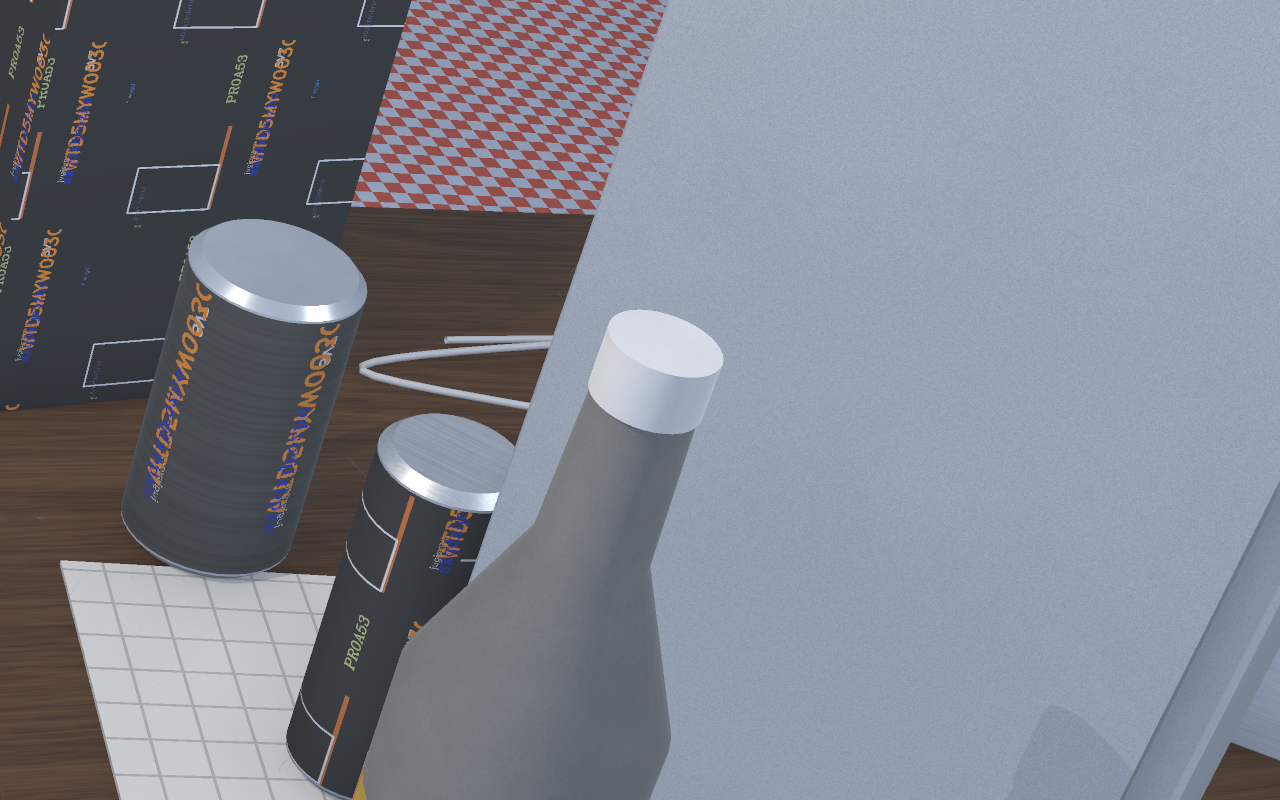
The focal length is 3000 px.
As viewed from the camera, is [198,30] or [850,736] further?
[198,30]

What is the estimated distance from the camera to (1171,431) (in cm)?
81.5

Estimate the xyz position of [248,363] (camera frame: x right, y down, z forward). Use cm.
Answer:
(-13.9, -1.3, 106.3)

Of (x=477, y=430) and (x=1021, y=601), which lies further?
(x=477, y=430)

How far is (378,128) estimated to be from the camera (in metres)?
3.406

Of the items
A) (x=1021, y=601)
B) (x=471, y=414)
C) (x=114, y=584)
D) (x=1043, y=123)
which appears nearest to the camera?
(x=1043, y=123)

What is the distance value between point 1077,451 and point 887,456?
57 millimetres

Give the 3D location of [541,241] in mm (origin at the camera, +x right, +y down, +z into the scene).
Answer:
(-47, -75, 1425)

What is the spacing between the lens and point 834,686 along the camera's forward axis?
2.925 feet

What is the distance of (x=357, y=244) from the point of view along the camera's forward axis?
1368 millimetres

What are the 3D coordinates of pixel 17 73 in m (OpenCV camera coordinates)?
(-0.229, -0.120, 1.101)

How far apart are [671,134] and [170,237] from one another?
368 mm

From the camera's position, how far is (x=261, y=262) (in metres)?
1.075

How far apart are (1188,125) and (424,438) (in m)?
0.307

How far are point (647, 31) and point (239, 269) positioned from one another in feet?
9.327

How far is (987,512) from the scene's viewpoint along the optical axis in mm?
849

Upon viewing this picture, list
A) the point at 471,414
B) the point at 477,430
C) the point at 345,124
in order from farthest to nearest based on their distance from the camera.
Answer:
1. the point at 471,414
2. the point at 345,124
3. the point at 477,430

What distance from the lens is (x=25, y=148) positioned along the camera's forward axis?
1101mm

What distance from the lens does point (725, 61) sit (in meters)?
0.835

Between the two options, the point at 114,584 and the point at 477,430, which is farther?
the point at 114,584

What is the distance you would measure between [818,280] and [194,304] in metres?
0.303

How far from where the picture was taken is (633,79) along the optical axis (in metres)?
3.733

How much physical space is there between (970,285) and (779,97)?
7.4 centimetres
